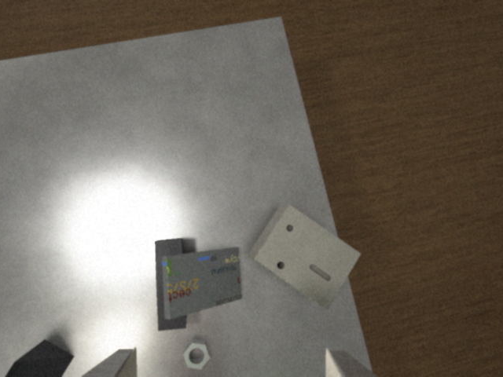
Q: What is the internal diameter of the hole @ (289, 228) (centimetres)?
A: roughly 0.9 cm
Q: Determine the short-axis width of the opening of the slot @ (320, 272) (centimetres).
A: roughly 0.8 cm
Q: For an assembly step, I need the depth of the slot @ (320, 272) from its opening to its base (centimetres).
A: roughly 0.8 cm
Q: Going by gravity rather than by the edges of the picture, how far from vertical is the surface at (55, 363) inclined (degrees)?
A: roughly 30°
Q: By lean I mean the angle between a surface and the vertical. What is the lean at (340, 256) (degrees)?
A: roughly 90°
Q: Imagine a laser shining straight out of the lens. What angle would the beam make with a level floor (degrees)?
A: roughly 78°
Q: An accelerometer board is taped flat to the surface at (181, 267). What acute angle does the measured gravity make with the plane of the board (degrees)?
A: roughly 52°
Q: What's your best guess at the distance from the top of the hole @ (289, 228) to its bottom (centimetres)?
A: roughly 1.3 cm
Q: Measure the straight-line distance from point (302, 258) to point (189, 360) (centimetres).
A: roughly 20.9 cm
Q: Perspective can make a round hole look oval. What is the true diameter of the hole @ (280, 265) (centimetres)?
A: roughly 1.0 cm
